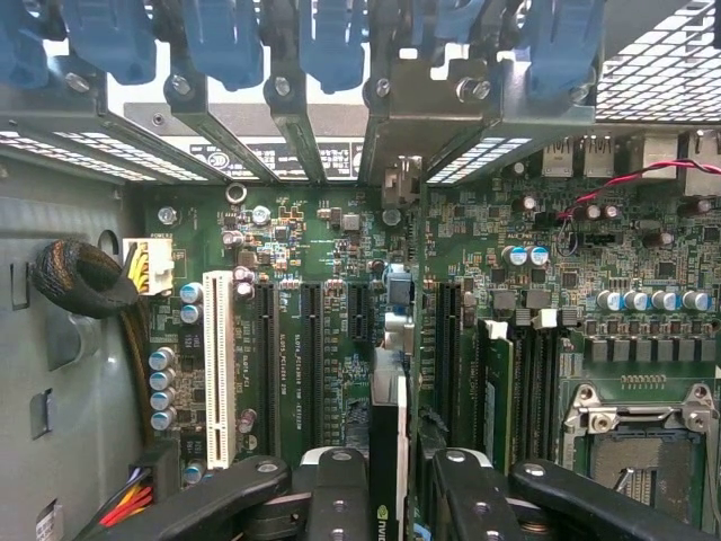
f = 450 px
the gpu at (x=385, y=452) depth from viewpoint = 128 mm
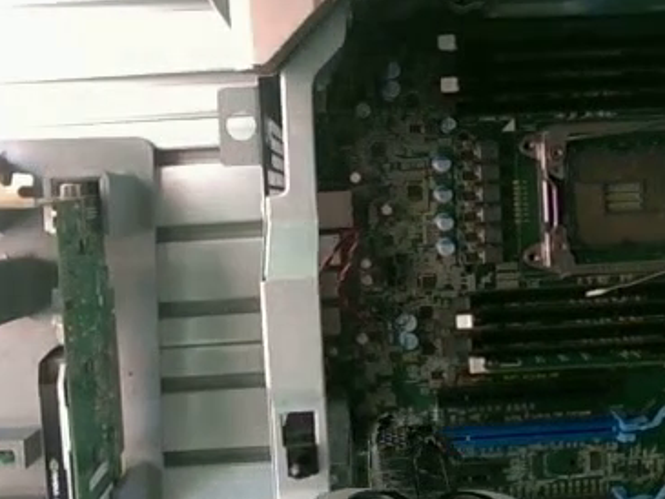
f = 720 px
the motherboard at (x=414, y=206) depth from viewpoint = 356 mm
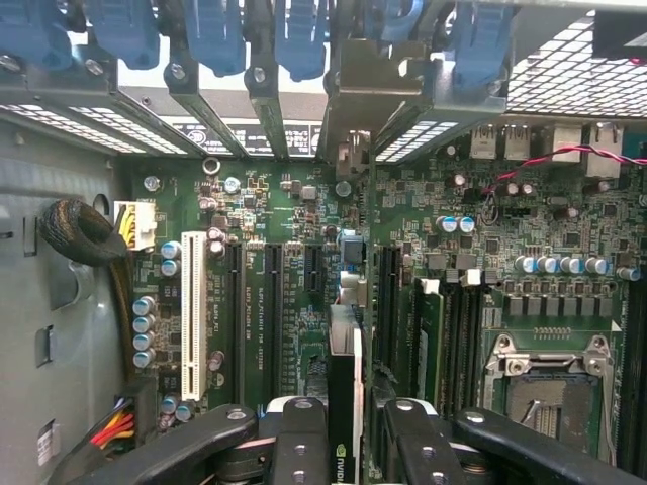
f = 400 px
the CPU socket at (x=551, y=389) depth from viewpoint = 223 mm
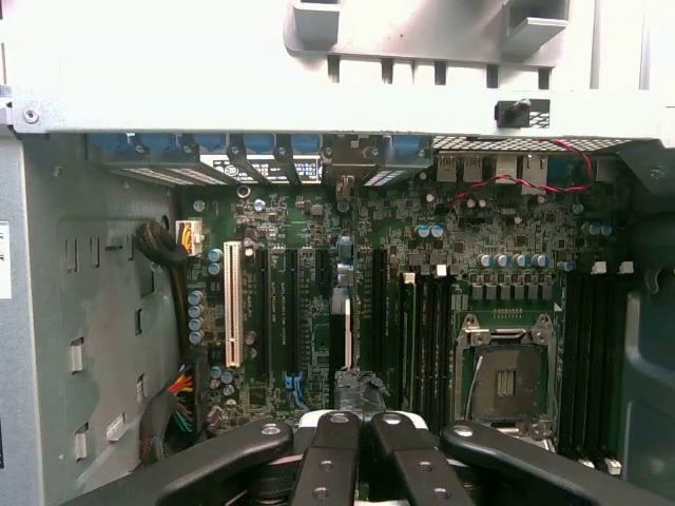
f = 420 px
the gpu at (x=340, y=317) depth from viewpoint = 228 mm
